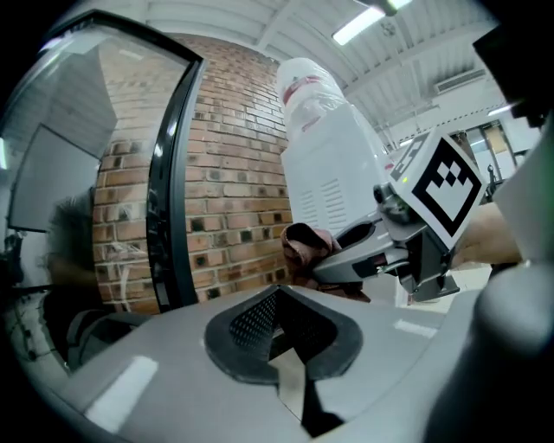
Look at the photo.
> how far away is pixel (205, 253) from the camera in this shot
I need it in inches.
15.5 in
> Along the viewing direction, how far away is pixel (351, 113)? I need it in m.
0.216 m
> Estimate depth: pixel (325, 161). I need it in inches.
11.7 in
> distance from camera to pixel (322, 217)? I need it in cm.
32.5 cm
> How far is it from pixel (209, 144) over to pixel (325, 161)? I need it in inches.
17.5 in
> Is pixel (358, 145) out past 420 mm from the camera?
No
